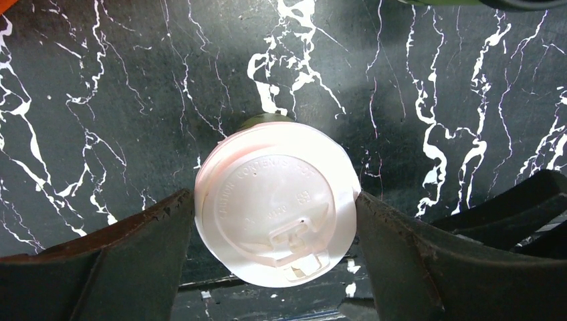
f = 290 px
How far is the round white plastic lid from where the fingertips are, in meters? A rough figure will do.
The fingertips are 0.01 m from the round white plastic lid.
